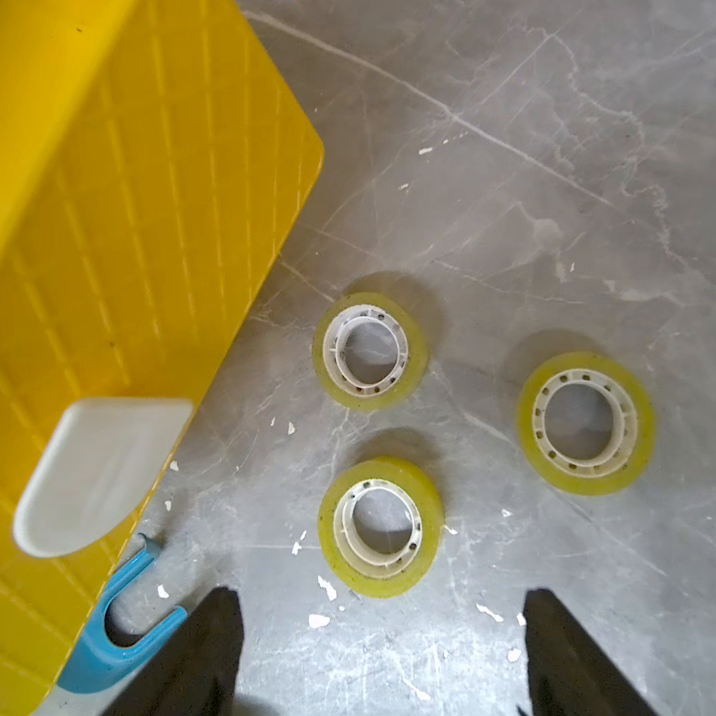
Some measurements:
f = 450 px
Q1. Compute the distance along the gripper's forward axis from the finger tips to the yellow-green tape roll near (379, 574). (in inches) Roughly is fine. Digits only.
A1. 2

